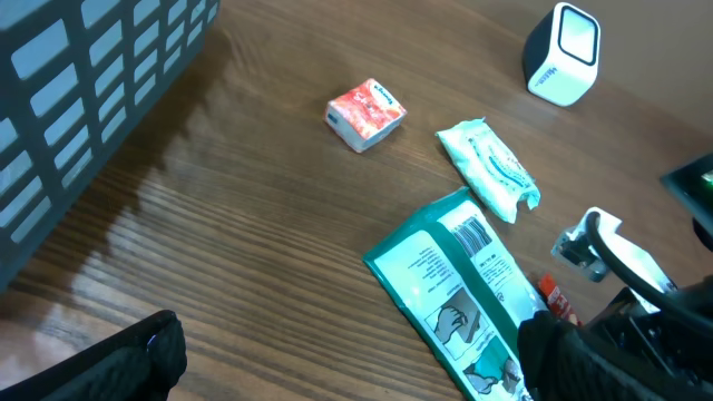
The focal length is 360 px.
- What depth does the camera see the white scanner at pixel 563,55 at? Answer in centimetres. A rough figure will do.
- Roughly 51 cm.
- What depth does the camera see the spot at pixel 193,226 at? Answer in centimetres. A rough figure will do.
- Roughly 27 cm.
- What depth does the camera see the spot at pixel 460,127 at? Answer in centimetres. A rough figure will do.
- Roughly 40 cm.
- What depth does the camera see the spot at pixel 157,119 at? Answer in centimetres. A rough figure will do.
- Roughly 30 cm.
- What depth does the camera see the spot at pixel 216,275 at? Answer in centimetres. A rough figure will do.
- Roughly 26 cm.
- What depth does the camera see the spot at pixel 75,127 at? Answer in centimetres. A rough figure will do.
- Roughly 20 cm.
